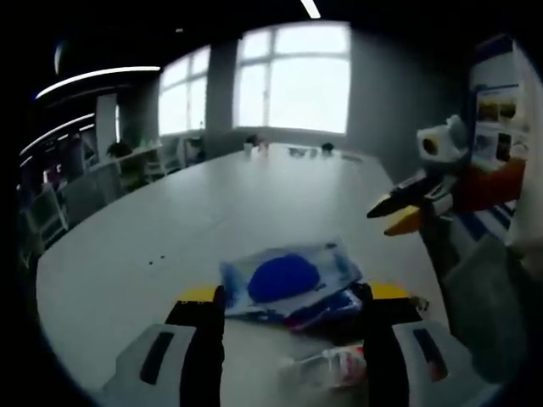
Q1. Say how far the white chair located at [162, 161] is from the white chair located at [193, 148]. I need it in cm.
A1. 61.2 cm

